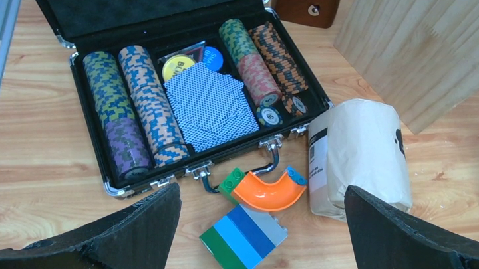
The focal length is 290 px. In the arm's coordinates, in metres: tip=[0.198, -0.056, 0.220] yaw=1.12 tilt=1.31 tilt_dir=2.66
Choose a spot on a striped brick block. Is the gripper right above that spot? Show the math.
Striped brick block: pixel (243, 241)
Spot straight below the gripper: (245, 239)
Offset right in the picture ~ -0.002 m
Offset up in the picture ~ -0.002 m
Picture right, in the arm's axes = (cos(yaw), sin(yaw)) = (cos(1.12), sin(1.12)) = (0.436, 0.900)
Picture up, in the arm's axes = (-sin(yaw), cos(yaw)) = (-0.900, 0.436)
Move = offset right * picture right + offset up * picture up = -0.002 * (0.436, 0.900) + (-0.002) * (-0.900, 0.436) = (0.001, -0.003) m
New position = tip + move = (0.198, -0.056) + (0.001, -0.003) = (0.199, -0.059) m
Distance to move = sqrt(0.001**2 + (-0.003)**2) = 0.003 m
Lined up (within 0.02 m)? 0.003 < 0.02, so yes
